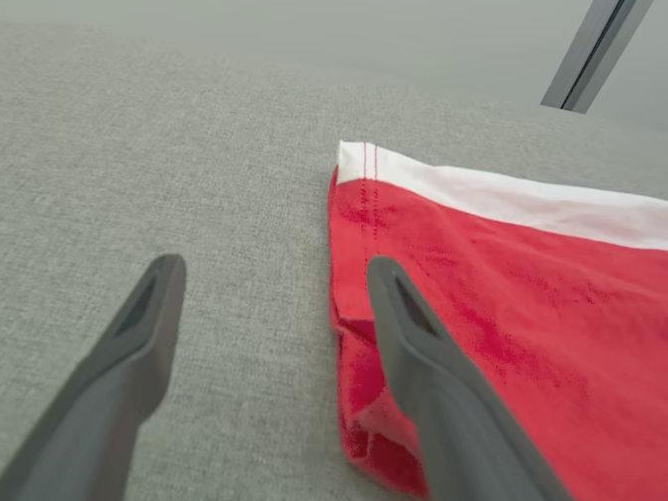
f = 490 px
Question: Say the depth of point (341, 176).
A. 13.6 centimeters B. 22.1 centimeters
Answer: B. 22.1 centimeters

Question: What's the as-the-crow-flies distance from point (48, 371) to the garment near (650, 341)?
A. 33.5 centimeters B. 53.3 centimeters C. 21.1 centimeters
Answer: C. 21.1 centimeters

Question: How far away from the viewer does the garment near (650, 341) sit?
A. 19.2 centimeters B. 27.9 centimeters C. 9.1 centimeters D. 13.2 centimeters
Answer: A. 19.2 centimeters

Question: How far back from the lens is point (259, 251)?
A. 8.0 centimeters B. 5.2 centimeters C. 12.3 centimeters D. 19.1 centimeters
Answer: D. 19.1 centimeters

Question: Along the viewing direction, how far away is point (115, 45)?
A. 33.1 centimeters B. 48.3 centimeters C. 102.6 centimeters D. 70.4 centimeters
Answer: A. 33.1 centimeters

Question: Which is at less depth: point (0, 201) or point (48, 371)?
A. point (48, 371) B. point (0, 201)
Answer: A. point (48, 371)

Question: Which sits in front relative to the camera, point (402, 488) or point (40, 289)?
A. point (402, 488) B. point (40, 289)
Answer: A. point (402, 488)

